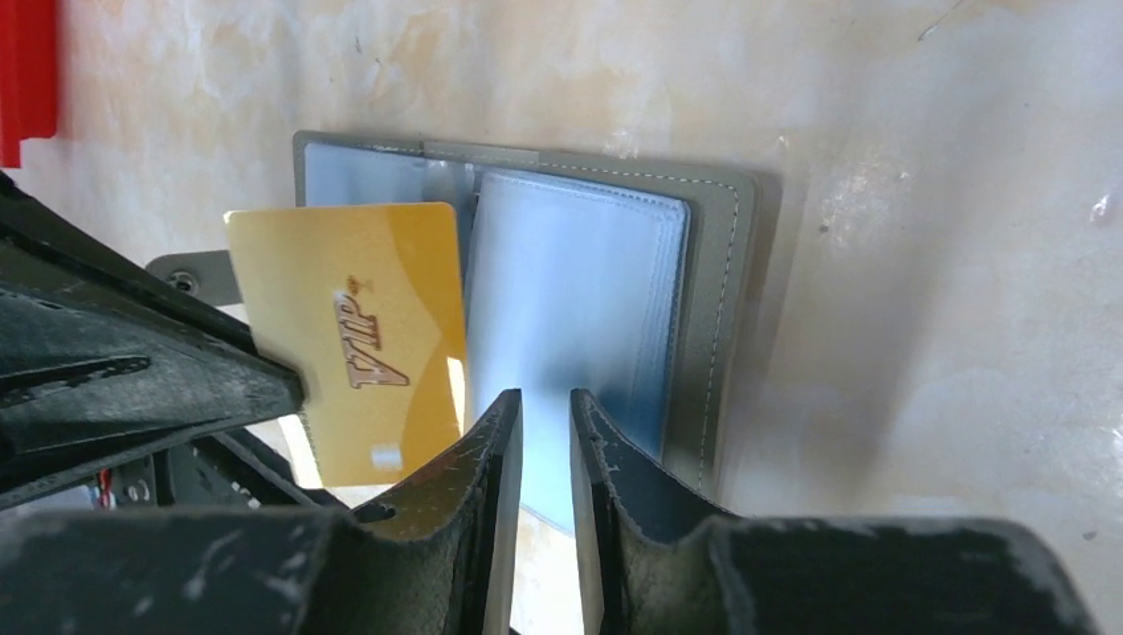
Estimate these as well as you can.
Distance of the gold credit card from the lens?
About 14.3 centimeters.
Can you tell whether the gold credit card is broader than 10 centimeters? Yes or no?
No.
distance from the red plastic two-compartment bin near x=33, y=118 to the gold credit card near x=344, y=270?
About 34.5 centimeters.
